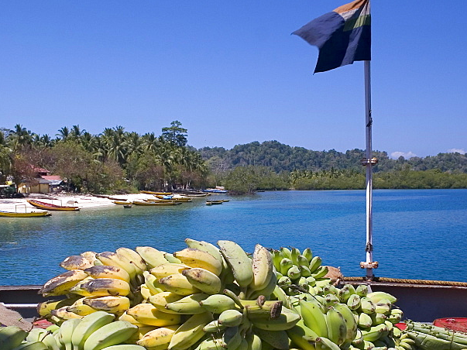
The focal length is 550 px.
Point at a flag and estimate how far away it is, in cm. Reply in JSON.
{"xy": [341, 35], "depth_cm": 385.4}
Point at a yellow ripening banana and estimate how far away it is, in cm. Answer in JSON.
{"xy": [102, 287], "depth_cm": 130.9}
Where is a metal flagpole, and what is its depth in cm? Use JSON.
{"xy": [368, 166], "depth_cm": 383.7}
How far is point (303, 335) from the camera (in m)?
1.258
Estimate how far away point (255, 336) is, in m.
1.231
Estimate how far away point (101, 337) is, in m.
1.157
